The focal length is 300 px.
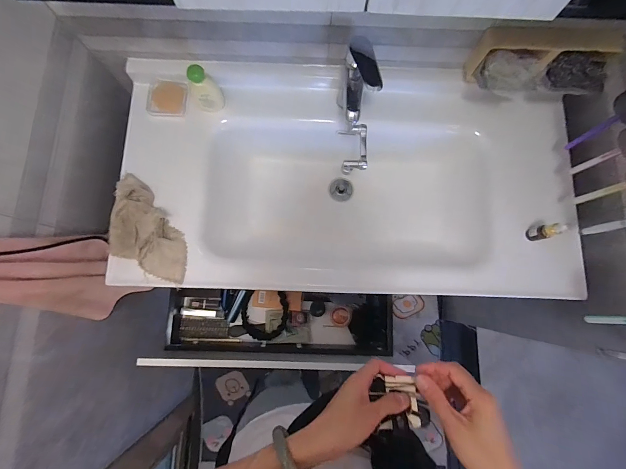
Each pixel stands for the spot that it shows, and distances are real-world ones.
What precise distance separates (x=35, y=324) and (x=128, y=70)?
0.572m

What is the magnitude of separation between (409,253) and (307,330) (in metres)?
0.358

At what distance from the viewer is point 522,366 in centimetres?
140.4

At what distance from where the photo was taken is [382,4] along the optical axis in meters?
0.384

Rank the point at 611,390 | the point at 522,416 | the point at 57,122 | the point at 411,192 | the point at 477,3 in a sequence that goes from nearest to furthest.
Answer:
the point at 477,3 → the point at 57,122 → the point at 411,192 → the point at 611,390 → the point at 522,416

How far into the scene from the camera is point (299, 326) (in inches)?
33.67

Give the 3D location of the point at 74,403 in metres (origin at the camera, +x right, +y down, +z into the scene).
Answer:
(-0.523, 0.371, 0.657)

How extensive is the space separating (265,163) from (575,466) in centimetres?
182.2

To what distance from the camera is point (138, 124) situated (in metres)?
0.688

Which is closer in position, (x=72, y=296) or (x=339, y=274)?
(x=72, y=296)

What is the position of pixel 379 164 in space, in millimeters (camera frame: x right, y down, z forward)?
(176, -186, 798)

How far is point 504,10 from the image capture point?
38.7cm

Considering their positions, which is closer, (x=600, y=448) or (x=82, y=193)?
(x=82, y=193)

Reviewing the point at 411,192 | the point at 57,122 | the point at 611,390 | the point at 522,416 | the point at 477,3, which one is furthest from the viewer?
the point at 522,416

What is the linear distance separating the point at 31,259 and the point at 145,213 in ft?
0.634

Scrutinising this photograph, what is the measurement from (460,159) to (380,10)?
428 millimetres

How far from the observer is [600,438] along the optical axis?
4.137 ft

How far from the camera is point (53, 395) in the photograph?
23.62 inches

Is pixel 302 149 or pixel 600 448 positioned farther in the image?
pixel 600 448

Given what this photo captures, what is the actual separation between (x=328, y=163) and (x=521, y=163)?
0.452 metres

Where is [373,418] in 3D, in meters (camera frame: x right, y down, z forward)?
(0.068, 0.205, 0.333)

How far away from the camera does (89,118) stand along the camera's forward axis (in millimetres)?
655

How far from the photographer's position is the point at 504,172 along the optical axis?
0.667 metres
